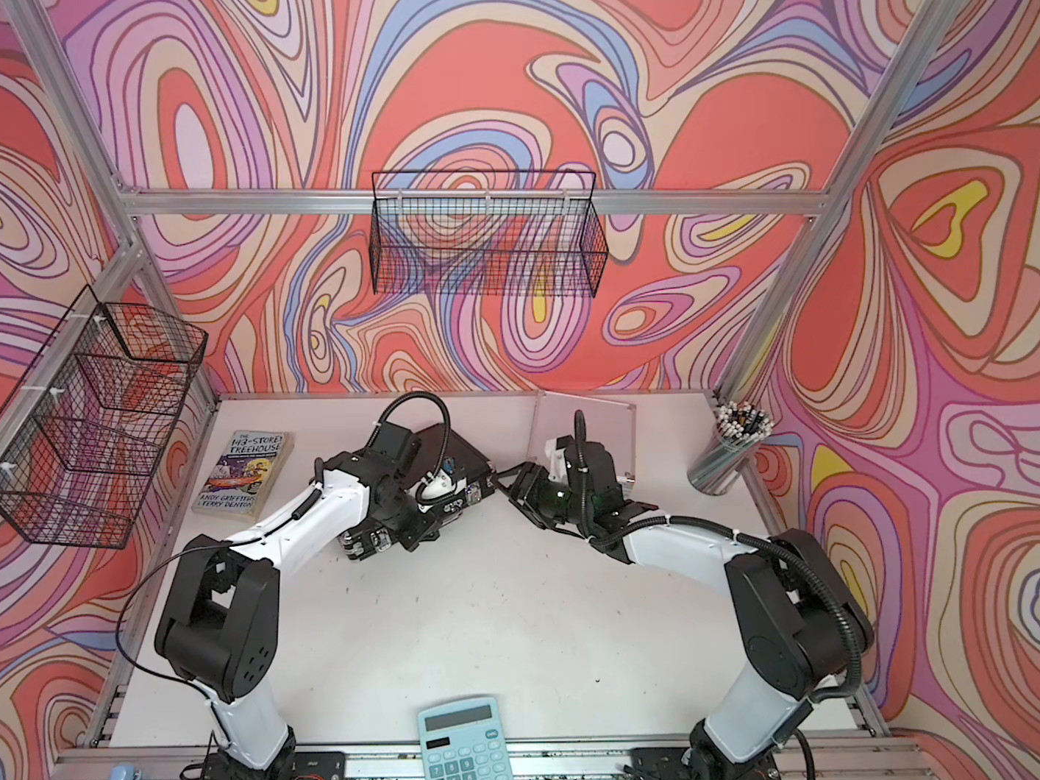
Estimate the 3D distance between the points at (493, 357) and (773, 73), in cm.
65.0
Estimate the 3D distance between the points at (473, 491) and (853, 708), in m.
0.674
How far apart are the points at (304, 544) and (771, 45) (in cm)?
92.8
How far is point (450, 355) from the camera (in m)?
1.189
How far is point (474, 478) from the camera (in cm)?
95.0
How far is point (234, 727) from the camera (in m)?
0.558
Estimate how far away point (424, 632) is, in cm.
88.9
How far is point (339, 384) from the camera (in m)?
1.238
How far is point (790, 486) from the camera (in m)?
1.043
